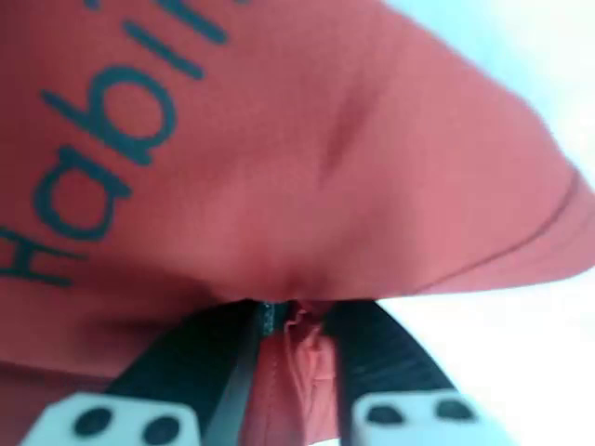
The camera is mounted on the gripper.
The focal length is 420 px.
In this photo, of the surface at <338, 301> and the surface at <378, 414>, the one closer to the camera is the surface at <378, 414>.
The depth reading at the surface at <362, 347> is 3.9 in.
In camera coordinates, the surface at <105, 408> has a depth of 3.0 in.
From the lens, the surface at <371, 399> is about 3.2 in away.
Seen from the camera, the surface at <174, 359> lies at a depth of 3.6 in.
